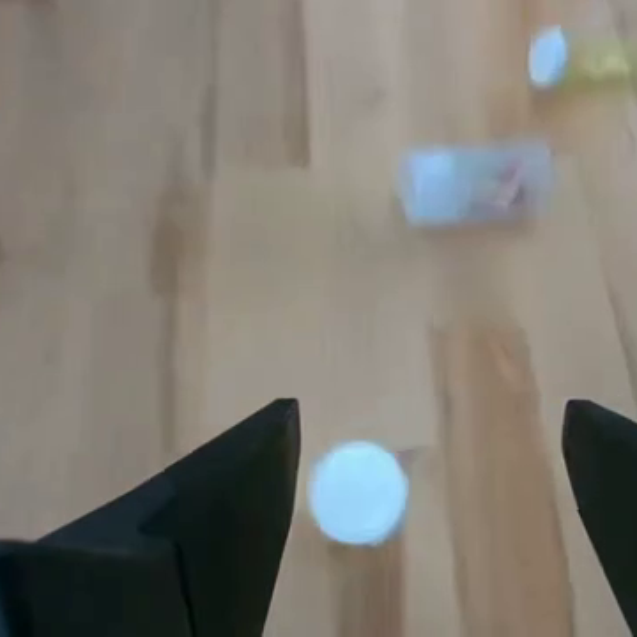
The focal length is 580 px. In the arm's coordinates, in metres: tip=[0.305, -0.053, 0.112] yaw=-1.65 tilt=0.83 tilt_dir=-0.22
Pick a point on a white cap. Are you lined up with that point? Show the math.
White cap: pixel (360, 483)
Where the gripper would land if it went straight down: (391, 478)
Gap right in the image ≈ -0.009 m
Gap up in the image ≈ -0.002 m
Image right, in the arm's axes = (cos(yaw), sin(yaw)) = (cos(-1.65), sin(-1.65)) = (-0.079, -0.997)
Image up, in the arm's axes = (-sin(yaw), cos(yaw)) = (0.997, -0.079)
Move = gap right × image right + gap up × image up = -0.009 × (-0.079, -0.997) + (-0.002) × (0.997, -0.079) = (-0.001, 0.009) m
Target = tip + move = (0.305, -0.053) + (-0.001, 0.009) = (0.304, -0.044) m
Length of the move = √((-0.001)² + 0.009²) = 0.009 m
Lined up (within 0.02 m)? 0.009 < 0.02, so yes
